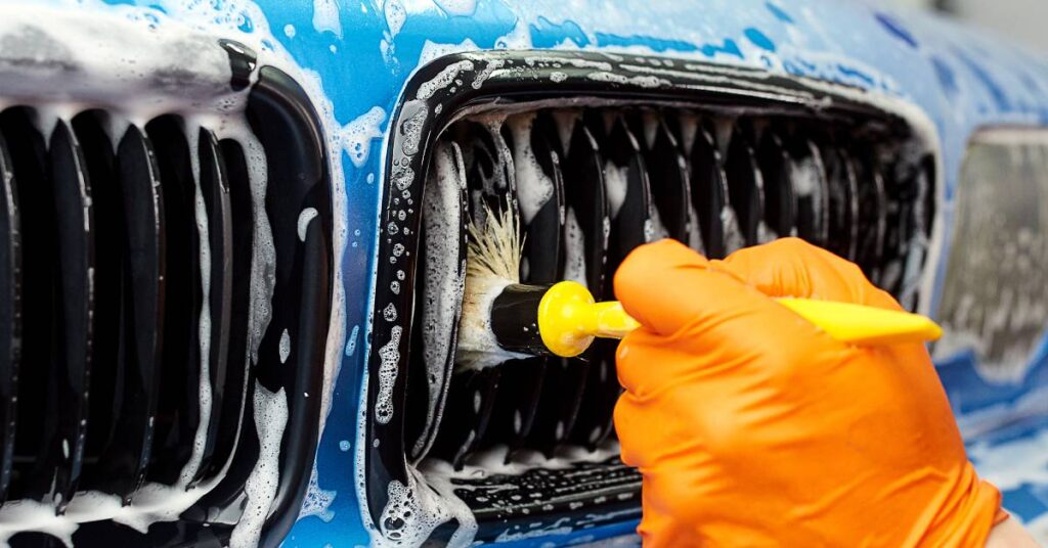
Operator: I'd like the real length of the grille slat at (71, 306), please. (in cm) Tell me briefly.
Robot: Looks like 15.6 centimetres.
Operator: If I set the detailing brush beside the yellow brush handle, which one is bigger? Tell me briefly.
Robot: my pick is the detailing brush
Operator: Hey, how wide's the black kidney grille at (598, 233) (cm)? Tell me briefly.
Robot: 26.2 centimetres
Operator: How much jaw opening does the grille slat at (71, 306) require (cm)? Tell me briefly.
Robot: I'd put it at 1.4 centimetres.
